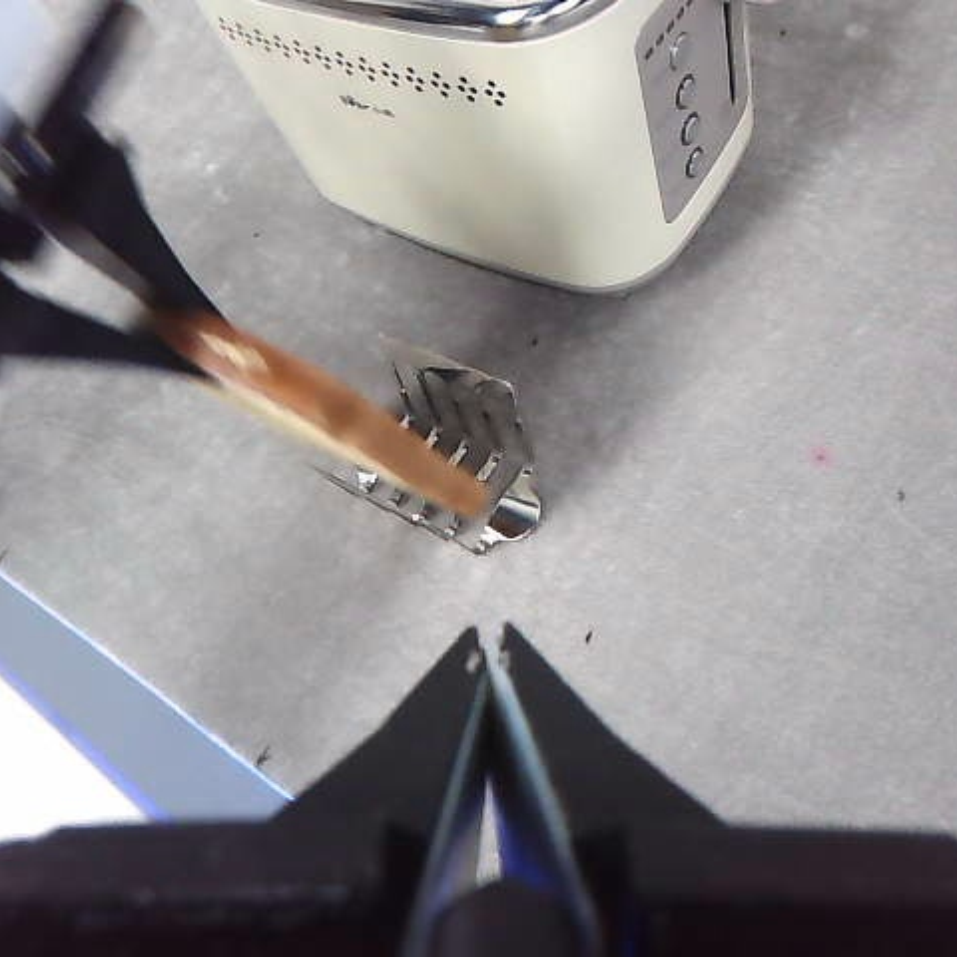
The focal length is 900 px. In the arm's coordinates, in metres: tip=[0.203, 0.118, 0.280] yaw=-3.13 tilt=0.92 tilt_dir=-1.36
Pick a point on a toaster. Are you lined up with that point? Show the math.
Toaster: at (551, 140)
Spot straight below the gripper: (651, 890)
Error right in the image ≈ -0.009 m
Error up in the image ≈ 0.265 m
Image right, in the arm's axes = (cos(yaw), sin(yaw)) = (cos(-3.13), sin(-3.13)) = (-1.000, -0.012)
Image up, in the arm's axes = (-sin(yaw), cos(yaw)) = (0.012, -1.000)
Move = error right × image right + error up × image up = -0.009 × (-1.000, -0.012) + 0.265 × (0.012, -1.000) = (0.012, -0.265) m
New position = tip + move = (0.203, 0.118) + (0.012, -0.265) = (0.215, -0.147) m
Distance to move = √(0.012² + (-0.265)²) = 0.265 m
Lined up (within 0.02 m)? 0.265 ≥ 0.02, so no
